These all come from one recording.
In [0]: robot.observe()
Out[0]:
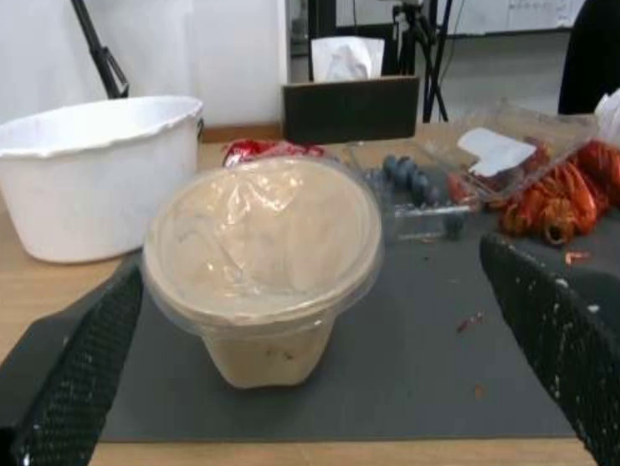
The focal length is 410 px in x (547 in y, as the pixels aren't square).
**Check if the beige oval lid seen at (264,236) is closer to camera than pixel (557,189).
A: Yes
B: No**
A

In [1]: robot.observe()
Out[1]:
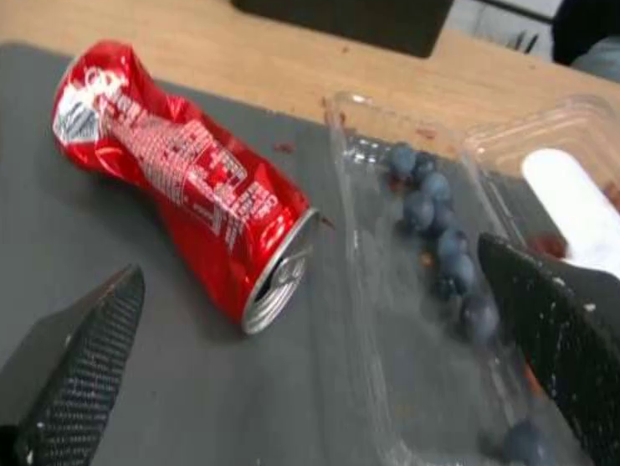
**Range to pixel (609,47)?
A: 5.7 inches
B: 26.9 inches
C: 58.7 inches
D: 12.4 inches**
C

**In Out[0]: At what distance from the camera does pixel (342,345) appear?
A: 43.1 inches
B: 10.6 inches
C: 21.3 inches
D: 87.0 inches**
B

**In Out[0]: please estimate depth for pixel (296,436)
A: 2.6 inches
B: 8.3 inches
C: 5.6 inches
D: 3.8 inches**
B

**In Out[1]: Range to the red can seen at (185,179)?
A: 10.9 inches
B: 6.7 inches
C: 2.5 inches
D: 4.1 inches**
B

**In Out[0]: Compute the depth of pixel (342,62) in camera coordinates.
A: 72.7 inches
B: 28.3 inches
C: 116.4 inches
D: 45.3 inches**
B

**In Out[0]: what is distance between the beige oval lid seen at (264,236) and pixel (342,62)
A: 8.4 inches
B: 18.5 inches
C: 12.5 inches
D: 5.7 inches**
B

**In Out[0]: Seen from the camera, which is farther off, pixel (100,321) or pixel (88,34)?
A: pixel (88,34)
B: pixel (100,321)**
A

